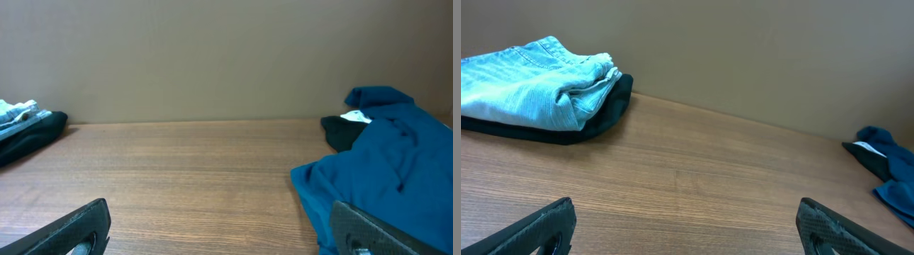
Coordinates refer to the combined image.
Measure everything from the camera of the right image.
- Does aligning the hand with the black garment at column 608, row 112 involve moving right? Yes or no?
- No
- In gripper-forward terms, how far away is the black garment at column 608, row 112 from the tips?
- 12.2 in
